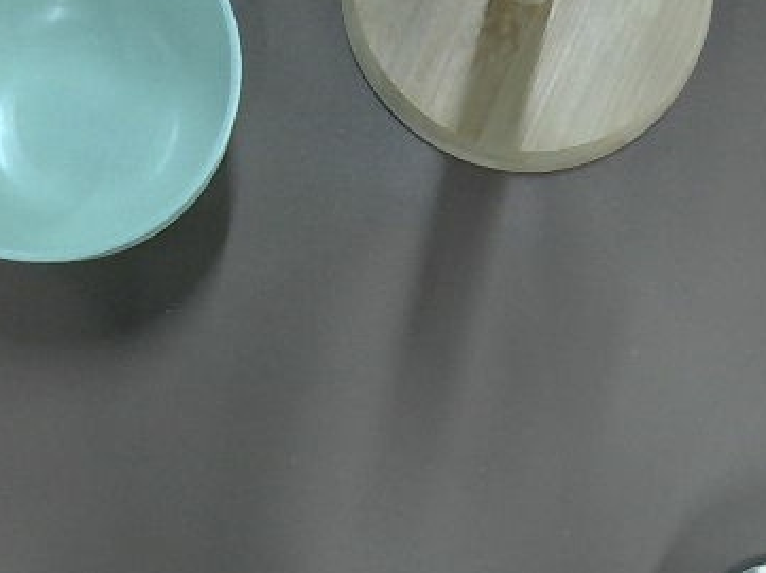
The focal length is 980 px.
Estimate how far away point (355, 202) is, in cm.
39.3
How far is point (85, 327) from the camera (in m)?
0.386
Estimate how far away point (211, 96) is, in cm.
35.1
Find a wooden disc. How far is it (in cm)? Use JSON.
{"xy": [516, 85], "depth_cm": 38.7}
